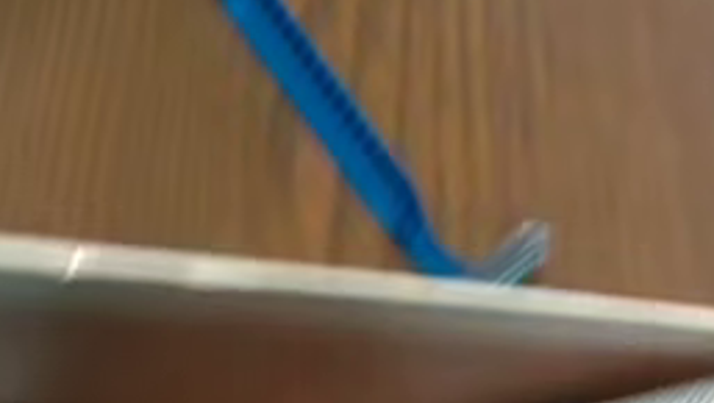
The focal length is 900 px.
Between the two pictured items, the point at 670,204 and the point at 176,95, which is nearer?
the point at 176,95

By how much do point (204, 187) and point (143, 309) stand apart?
0.11 meters

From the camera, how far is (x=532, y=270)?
25.0 cm

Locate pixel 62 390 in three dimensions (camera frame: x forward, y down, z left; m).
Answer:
(0.126, 0.027, 0.043)

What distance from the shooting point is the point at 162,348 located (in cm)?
11.0

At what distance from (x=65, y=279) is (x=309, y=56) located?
153mm

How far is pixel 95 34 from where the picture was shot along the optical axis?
0.689 ft

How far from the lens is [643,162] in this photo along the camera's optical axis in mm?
294

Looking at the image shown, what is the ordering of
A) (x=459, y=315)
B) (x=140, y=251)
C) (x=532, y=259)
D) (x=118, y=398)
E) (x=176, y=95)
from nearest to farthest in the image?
1. (x=459, y=315)
2. (x=118, y=398)
3. (x=140, y=251)
4. (x=176, y=95)
5. (x=532, y=259)

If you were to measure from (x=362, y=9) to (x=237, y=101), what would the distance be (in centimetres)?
5.5

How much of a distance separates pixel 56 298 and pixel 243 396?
1.95 inches

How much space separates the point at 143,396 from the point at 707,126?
0.794 feet

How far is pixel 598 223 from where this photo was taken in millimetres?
272

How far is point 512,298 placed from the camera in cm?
11.0

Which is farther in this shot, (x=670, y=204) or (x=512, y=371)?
(x=670, y=204)

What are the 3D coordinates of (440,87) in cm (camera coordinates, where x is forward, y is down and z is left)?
(26.2, -3.1, -2.2)

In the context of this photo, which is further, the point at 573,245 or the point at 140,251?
the point at 573,245

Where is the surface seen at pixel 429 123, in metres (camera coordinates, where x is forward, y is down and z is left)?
(0.254, -0.021, -0.018)

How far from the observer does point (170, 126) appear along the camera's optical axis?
0.21 meters

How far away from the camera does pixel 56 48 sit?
0.665 ft

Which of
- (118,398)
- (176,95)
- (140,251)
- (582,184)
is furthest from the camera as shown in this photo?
(582,184)

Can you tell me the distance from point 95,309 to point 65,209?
9.7 cm

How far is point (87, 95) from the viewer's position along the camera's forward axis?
202 millimetres
